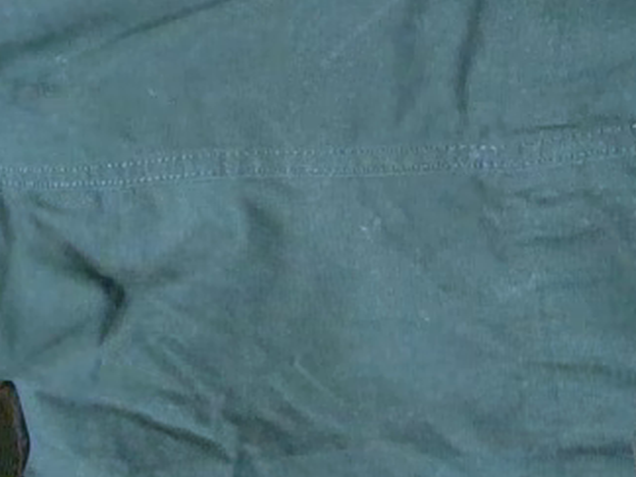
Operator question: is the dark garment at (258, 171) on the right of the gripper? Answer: No
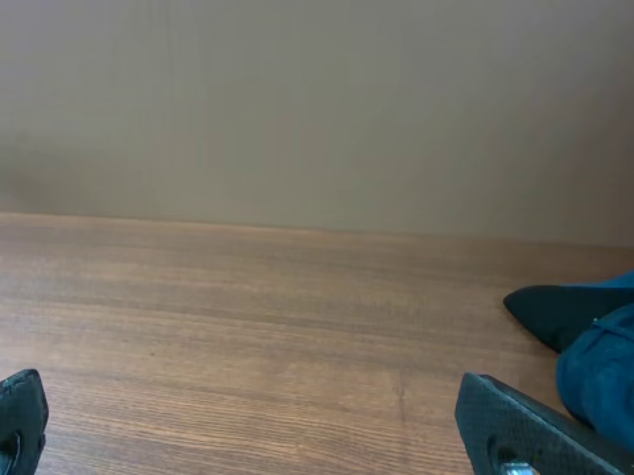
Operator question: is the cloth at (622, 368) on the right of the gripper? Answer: Yes
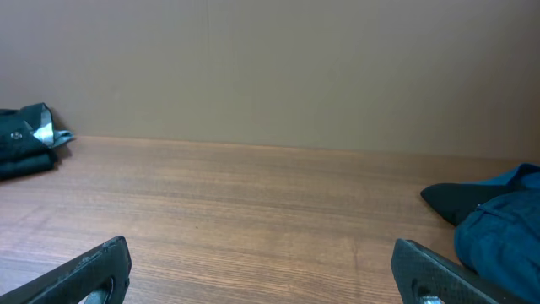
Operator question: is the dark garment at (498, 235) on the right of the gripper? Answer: Yes
